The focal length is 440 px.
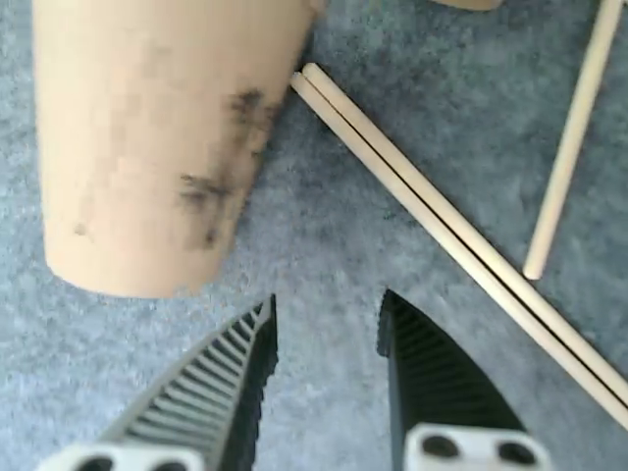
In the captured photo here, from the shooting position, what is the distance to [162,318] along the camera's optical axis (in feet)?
0.599

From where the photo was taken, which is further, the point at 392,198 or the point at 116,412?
the point at 116,412

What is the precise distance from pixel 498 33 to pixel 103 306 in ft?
0.589

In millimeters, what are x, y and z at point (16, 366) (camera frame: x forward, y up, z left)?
(199, -58, 133)

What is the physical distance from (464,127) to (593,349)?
0.093 metres

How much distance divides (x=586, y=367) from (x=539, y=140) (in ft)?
0.277

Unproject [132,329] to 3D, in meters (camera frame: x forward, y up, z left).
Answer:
(0.186, -0.039, 0.075)

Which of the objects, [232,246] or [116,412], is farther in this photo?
[116,412]

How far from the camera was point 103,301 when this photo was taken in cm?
18.5

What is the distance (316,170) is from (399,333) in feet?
0.237

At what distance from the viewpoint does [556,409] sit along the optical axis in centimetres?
16.9

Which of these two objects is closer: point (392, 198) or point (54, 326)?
point (392, 198)

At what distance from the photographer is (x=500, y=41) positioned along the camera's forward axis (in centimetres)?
14.3

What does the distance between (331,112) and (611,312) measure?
122 mm

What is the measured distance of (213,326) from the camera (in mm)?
180

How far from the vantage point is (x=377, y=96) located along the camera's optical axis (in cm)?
15.2

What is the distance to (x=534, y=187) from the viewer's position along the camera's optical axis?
152 mm

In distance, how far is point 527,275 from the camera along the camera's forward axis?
0.509 feet

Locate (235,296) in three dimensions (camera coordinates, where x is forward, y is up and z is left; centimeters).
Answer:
(17.6, -2.4, 3.0)

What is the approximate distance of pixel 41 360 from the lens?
0.196 meters

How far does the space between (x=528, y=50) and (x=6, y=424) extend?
0.268 m

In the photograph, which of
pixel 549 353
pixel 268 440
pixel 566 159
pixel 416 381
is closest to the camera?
pixel 416 381

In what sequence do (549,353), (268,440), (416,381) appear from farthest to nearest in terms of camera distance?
(268,440) > (549,353) > (416,381)
